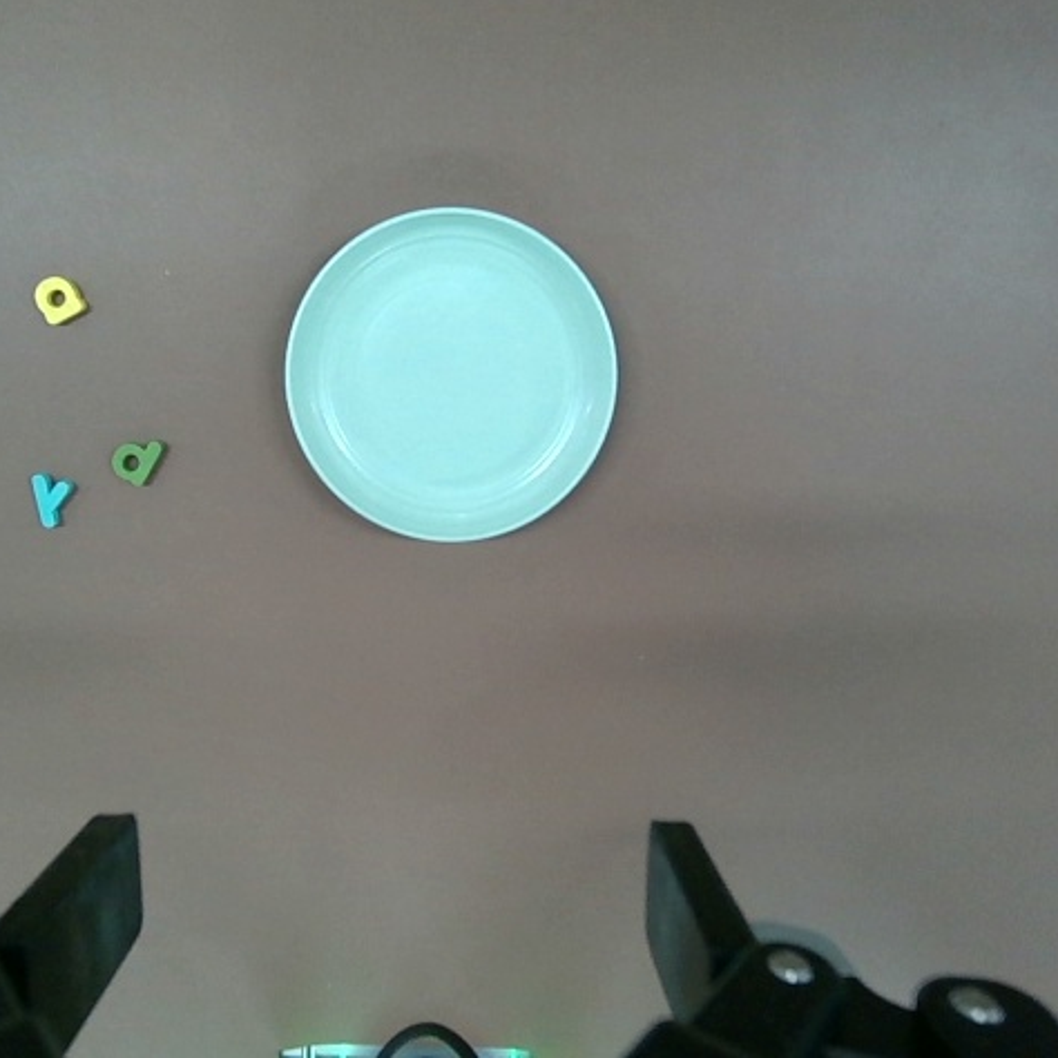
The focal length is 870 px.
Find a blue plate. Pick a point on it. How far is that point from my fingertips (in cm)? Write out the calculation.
Where the fingertips would meet: pixel (401, 840), depth ≈ 16.4 cm
Blue plate: pixel (449, 364), depth ≈ 53.6 cm
Forward = object depth - fingertip depth = 53.6 - 16.4 = 37.2 cm
Right of the fingertips ≈ 0.5 cm
Down from the fingertips ≈ -15.9 cm
Total distance = √(forward² + right² + down²) = √(37.2² + 0.5² + (-15.9)²) = 40.5 cm
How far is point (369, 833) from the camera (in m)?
0.620
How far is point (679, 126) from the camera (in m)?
0.508
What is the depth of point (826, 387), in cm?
54.7
